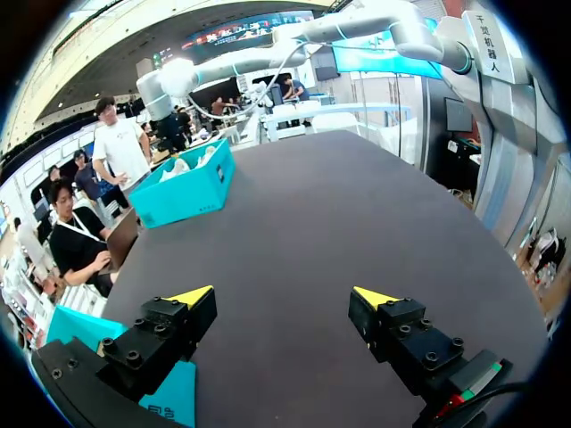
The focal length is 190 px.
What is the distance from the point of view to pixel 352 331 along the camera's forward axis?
0.680 ft

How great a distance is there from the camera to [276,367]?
0.186 meters

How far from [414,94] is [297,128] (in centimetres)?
228.3

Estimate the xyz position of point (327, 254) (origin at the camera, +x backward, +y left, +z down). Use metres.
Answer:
(-0.325, -0.078, 0.065)

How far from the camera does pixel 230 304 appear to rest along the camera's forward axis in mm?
276

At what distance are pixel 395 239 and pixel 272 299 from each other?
0.249 meters

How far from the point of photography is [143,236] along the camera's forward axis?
0.498 m

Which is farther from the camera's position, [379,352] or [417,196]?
[417,196]

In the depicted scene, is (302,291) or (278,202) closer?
(302,291)

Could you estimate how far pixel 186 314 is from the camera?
0.073 meters

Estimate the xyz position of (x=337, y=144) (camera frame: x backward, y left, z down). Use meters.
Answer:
(-0.805, -0.249, -0.340)

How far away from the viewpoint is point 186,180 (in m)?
0.452

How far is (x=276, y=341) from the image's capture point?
217mm

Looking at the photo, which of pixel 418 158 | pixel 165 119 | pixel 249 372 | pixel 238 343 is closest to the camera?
pixel 249 372

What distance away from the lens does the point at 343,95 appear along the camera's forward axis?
4624mm

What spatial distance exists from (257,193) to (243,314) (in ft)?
1.207

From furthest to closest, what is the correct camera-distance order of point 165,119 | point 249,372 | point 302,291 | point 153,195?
point 165,119, point 153,195, point 302,291, point 249,372

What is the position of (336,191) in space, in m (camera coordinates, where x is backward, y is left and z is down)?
(-0.485, -0.140, -0.071)

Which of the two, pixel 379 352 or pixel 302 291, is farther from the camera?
pixel 302 291

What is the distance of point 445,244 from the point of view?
26.6 cm

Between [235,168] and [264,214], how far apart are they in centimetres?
41.5

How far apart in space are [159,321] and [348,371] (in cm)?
22.0

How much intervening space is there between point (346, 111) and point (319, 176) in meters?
1.740
